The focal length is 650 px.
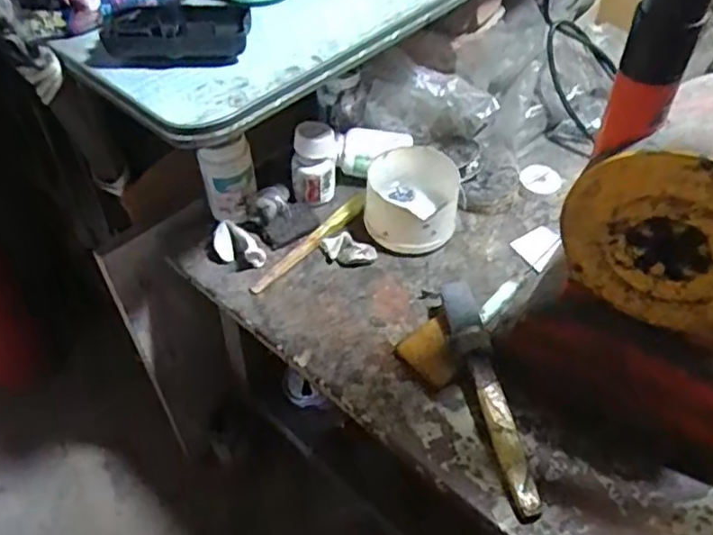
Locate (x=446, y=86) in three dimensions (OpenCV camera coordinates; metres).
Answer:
(0.091, -0.183, 0.656)

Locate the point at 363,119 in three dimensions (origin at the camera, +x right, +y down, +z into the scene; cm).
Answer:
(0.7, -15.8, 68.7)

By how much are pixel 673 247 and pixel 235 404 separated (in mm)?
573

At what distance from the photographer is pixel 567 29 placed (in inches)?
27.38

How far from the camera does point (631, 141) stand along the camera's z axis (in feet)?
1.27

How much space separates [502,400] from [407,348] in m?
0.09

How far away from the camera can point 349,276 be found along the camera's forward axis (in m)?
0.60

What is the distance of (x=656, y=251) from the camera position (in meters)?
0.41

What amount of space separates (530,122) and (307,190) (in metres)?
0.26

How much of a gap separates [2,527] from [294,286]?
1.910ft

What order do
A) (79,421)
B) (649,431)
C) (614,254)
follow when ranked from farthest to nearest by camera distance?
(79,421), (649,431), (614,254)

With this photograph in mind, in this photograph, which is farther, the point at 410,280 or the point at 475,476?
the point at 410,280

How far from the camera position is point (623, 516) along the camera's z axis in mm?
462

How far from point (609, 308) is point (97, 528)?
0.71 meters

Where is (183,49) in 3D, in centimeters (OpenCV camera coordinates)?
(-13.2, -16.5, 48.5)

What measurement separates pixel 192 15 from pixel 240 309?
0.25 m

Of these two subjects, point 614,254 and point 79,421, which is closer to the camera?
point 614,254

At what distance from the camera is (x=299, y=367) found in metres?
0.55

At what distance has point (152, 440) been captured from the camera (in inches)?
39.75

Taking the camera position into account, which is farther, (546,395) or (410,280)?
(410,280)

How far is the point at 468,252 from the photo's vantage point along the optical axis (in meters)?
0.63

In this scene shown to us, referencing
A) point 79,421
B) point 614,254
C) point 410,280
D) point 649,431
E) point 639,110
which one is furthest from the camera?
point 79,421

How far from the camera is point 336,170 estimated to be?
66.0cm
